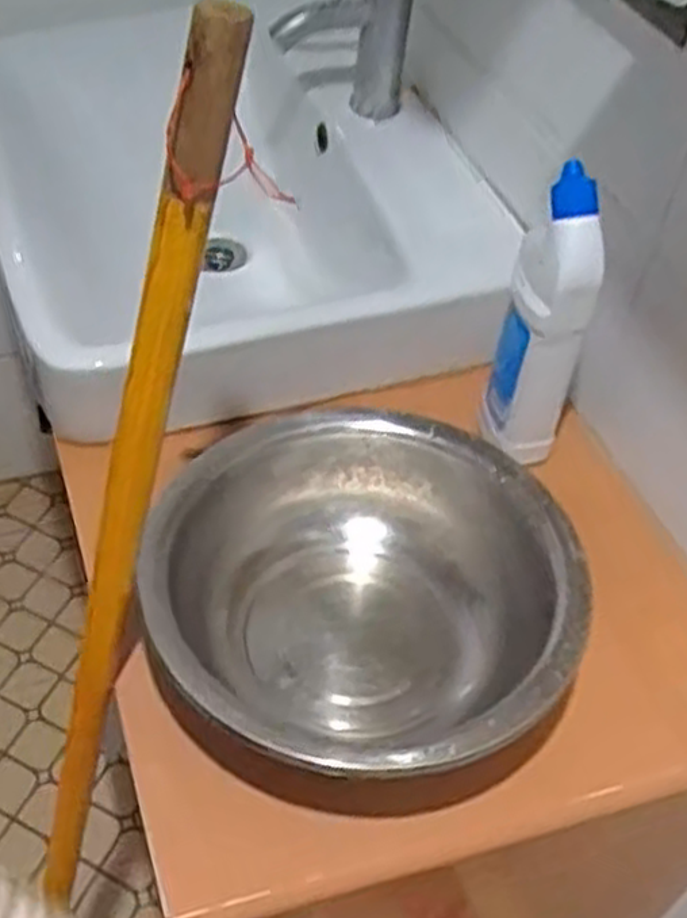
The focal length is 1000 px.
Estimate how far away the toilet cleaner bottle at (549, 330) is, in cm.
75.9
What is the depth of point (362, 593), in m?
0.642
